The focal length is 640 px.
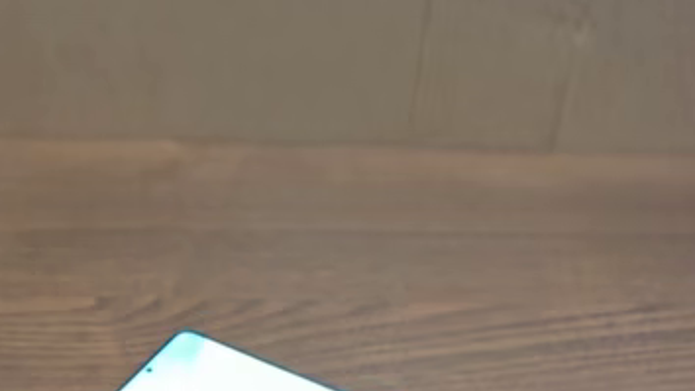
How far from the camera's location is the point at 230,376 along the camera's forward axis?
1.046ft

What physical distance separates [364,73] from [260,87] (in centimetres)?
9.8

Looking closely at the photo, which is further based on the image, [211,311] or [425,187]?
[425,187]

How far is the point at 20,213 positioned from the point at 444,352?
325 millimetres

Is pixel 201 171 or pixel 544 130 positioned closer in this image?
pixel 201 171

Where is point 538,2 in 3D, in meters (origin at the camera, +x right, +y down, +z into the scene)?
(0.170, -0.172, 0.598)

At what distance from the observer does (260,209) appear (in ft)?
1.627

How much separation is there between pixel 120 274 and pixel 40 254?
0.063m

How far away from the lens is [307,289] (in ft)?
1.350

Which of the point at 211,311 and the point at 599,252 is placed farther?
the point at 599,252

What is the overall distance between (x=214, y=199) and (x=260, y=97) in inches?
5.39

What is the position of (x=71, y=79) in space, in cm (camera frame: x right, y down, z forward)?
(-25.3, -10.7, 56.8)

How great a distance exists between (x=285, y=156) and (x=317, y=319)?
0.232 m

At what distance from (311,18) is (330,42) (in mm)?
28

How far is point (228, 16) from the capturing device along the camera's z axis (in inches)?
22.18

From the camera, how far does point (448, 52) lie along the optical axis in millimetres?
606

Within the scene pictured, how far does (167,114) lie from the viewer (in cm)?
59.5

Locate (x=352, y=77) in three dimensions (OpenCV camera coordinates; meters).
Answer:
(0.003, -0.109, 0.604)

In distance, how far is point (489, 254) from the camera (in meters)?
0.472

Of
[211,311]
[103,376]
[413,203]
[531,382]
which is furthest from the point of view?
[413,203]

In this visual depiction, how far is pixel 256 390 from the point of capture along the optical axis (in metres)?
0.313

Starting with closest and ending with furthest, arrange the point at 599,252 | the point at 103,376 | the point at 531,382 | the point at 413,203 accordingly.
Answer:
the point at 103,376
the point at 531,382
the point at 599,252
the point at 413,203

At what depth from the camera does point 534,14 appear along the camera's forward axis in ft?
1.977
